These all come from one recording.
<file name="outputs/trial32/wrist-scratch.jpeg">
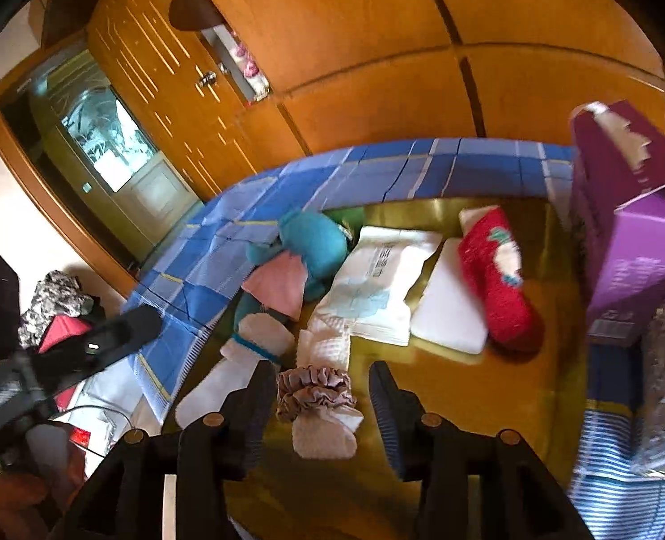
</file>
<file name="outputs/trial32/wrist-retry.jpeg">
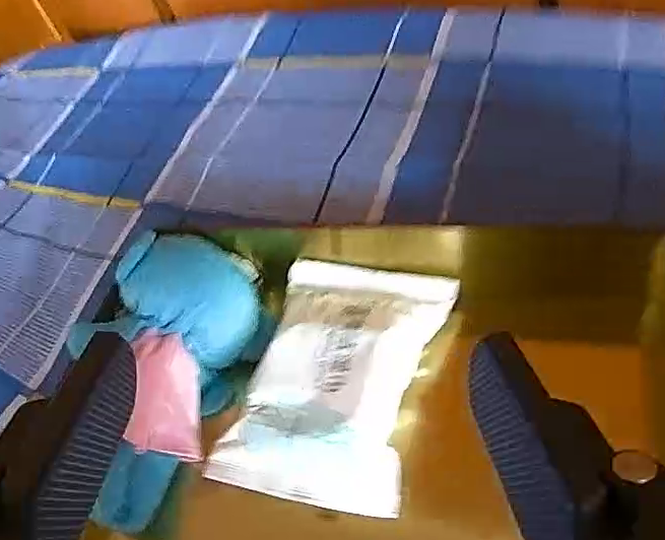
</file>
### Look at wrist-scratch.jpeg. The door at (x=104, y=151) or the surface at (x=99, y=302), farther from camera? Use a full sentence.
Depth comparison of the door at (x=104, y=151) and the surface at (x=99, y=302): the farther is the door at (x=104, y=151).

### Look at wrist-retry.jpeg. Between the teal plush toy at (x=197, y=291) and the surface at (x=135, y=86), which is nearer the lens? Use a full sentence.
Looking at the surface at (x=135, y=86) and the teal plush toy at (x=197, y=291), the camera sits closer to the teal plush toy at (x=197, y=291).

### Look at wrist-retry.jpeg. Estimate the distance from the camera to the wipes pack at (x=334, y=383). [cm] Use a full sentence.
The z-distance from the camera to the wipes pack at (x=334, y=383) is 26.6 centimetres.

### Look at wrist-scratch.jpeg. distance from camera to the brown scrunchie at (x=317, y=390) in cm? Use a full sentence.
The depth of the brown scrunchie at (x=317, y=390) is 15.3 centimetres.

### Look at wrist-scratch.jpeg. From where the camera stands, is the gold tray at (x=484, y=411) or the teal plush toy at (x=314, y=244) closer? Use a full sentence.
When the gold tray at (x=484, y=411) and the teal plush toy at (x=314, y=244) are compared by distance to the camera, the closer is the gold tray.

